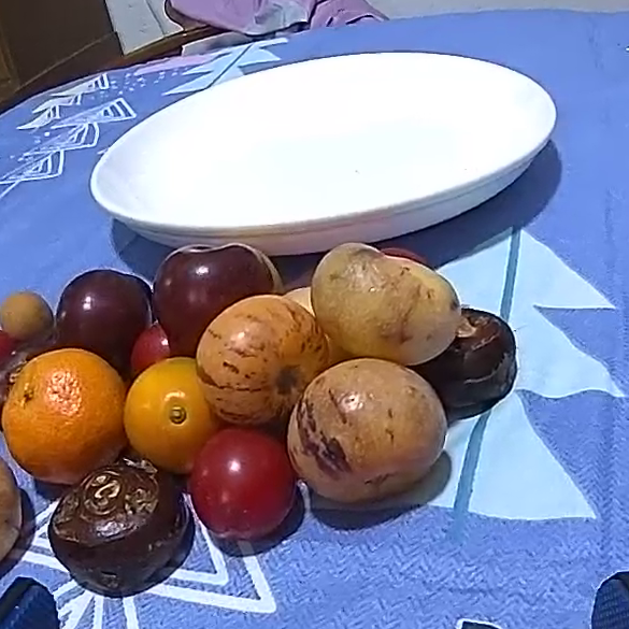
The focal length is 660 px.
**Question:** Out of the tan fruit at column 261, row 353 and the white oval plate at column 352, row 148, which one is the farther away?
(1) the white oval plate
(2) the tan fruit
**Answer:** (1)

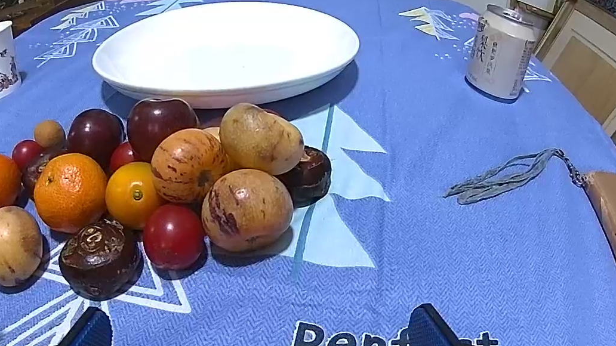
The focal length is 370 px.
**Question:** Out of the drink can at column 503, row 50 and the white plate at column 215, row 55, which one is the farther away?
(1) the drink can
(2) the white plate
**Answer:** (2)

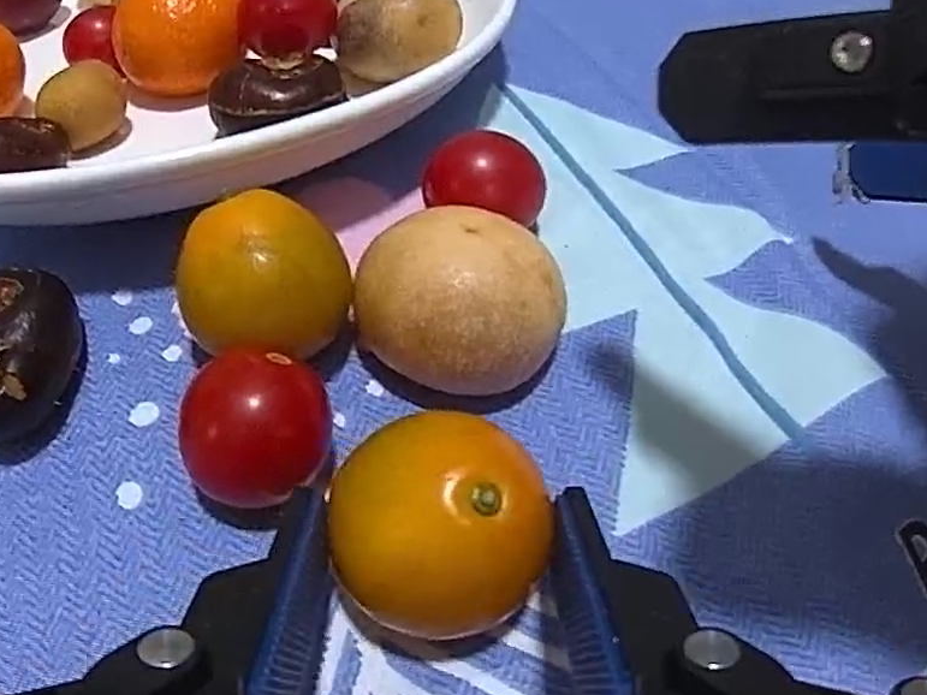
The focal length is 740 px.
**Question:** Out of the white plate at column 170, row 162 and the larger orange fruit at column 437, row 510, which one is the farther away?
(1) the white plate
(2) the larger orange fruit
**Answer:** (1)

